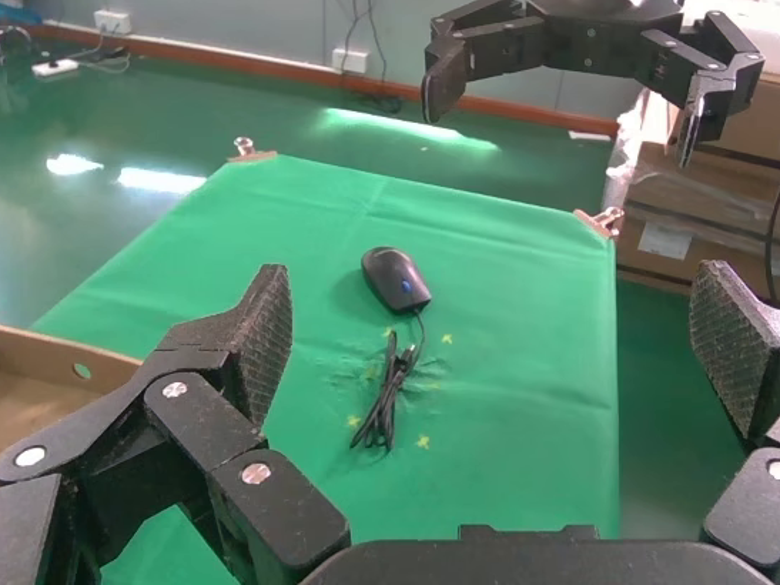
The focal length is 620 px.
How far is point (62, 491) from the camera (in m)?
0.085
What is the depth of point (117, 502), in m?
0.097
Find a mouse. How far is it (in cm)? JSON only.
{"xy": [395, 280], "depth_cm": 70.2}
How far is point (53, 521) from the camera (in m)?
0.080
